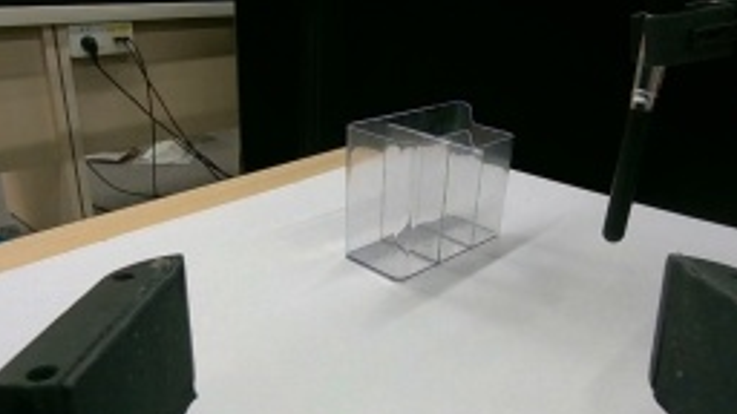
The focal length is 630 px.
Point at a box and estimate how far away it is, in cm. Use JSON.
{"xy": [427, 162], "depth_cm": 41.9}
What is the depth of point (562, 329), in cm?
39.6
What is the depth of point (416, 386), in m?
0.337
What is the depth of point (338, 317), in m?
0.395
